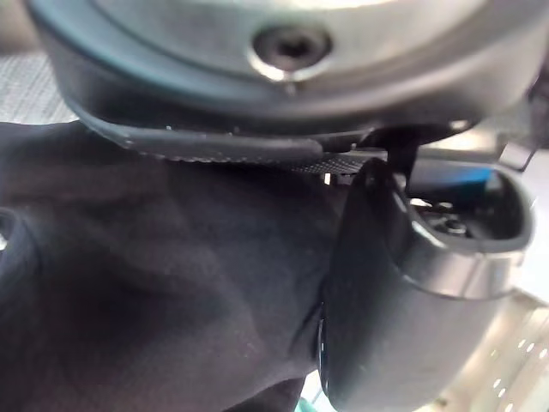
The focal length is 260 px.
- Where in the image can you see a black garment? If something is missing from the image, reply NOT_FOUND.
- (153,284)
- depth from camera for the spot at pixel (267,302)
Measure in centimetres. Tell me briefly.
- Looks like 8.5 cm.
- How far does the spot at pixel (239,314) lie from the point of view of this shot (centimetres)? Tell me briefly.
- Roughly 8.3 cm.
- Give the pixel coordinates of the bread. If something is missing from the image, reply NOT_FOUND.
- NOT_FOUND
